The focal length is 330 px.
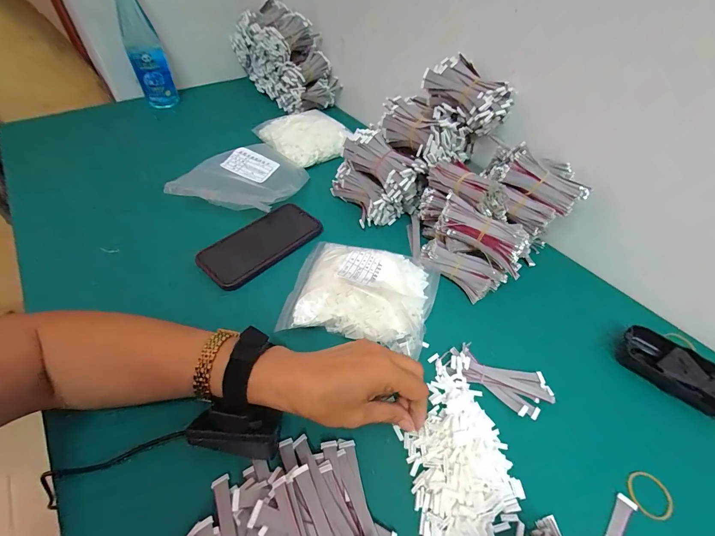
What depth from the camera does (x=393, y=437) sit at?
11.77 inches

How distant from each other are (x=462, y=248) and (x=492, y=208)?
0.197ft

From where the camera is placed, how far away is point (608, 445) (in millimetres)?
393

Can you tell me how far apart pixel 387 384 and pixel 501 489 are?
134 mm

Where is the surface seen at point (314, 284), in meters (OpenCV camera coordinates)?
(-0.047, 0.017, 0.356)

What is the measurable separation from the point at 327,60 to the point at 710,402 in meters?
0.814

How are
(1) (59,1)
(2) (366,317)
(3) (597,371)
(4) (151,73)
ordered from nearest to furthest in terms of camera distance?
1. (2) (366,317)
2. (3) (597,371)
3. (4) (151,73)
4. (1) (59,1)

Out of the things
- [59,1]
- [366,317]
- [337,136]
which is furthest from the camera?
[59,1]

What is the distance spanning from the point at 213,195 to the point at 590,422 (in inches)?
21.81

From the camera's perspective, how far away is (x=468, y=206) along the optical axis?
37.6cm

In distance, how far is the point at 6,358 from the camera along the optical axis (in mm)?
253

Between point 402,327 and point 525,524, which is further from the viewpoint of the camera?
point 402,327

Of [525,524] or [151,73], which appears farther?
[151,73]

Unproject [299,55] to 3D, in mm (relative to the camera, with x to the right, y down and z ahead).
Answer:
(-123, -452, 704)

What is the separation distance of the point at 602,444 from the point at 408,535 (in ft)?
0.940

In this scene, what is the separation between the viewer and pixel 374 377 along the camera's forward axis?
256 millimetres

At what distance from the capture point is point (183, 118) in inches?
31.18

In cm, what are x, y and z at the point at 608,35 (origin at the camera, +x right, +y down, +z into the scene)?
(33.6, -31.2, 44.3)

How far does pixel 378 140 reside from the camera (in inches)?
17.66

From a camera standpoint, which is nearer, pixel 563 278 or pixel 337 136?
pixel 563 278

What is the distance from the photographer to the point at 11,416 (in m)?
0.264

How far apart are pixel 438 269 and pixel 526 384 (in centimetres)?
15.9

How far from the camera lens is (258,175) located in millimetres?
479
